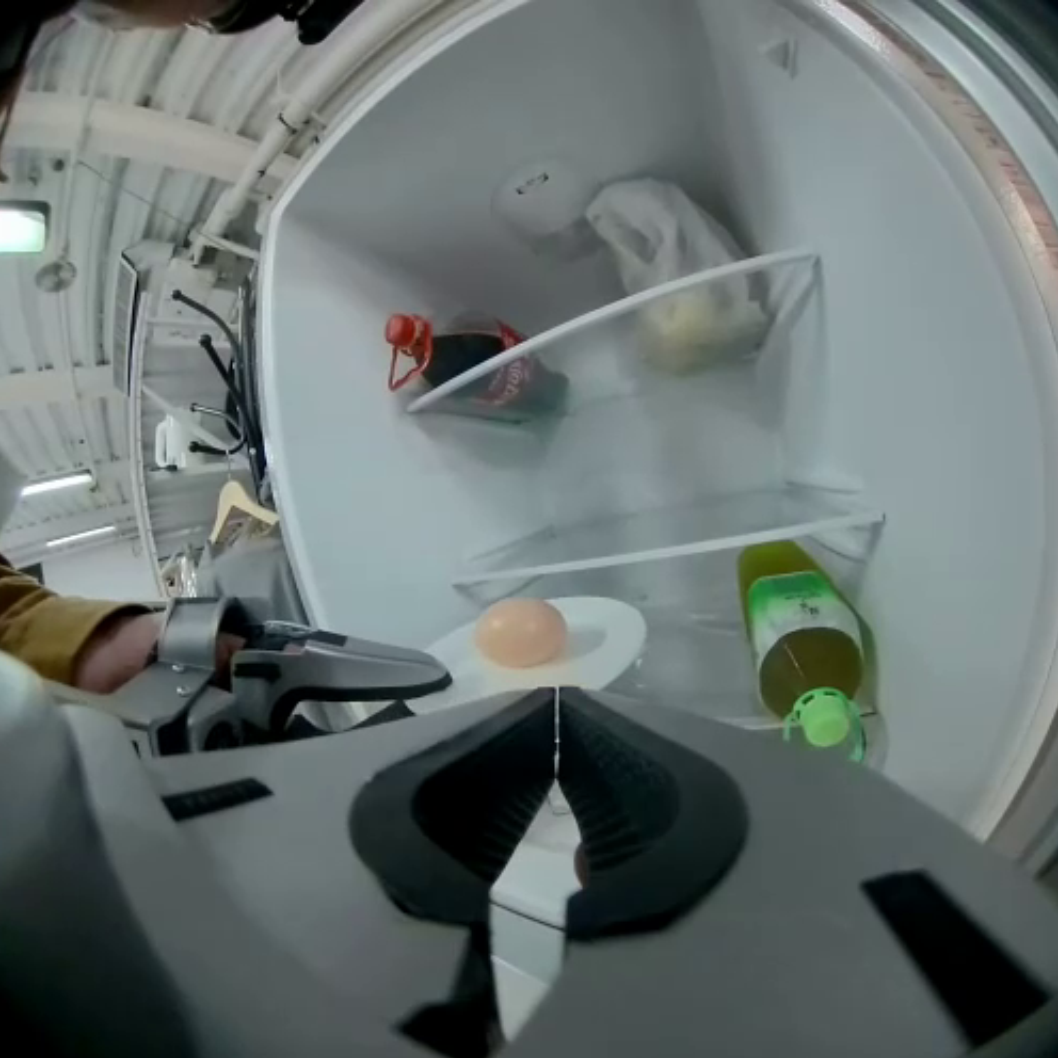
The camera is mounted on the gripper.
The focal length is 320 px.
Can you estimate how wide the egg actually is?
5 centimeters

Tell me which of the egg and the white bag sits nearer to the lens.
I'd say the egg.

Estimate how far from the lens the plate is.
Close to 16 centimeters.

